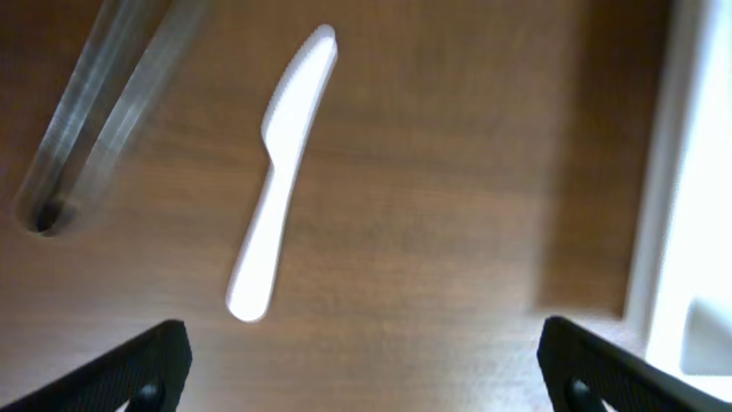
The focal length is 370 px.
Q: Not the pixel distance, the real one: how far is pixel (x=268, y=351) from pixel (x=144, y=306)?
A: around 3.1 in
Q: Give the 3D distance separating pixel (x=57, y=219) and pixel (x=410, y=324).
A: around 8.5 in
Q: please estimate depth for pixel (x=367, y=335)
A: around 9.3 in
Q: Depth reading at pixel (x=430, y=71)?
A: around 8.8 in
